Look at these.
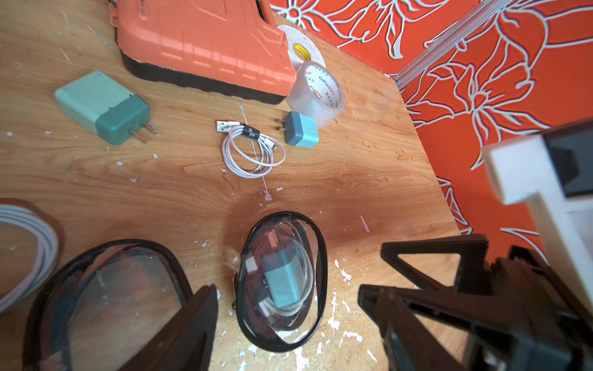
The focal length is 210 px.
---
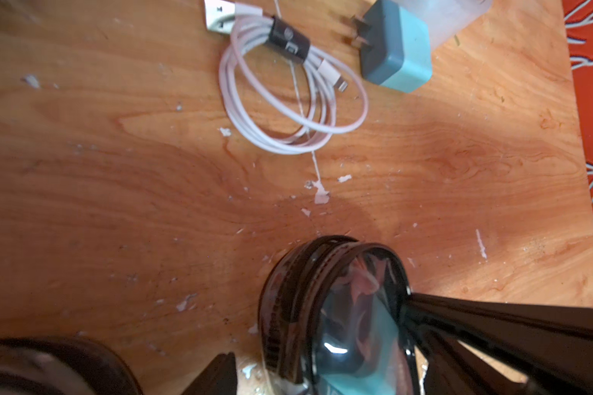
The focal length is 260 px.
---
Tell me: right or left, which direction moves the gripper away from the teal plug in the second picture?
left
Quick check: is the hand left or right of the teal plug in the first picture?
right
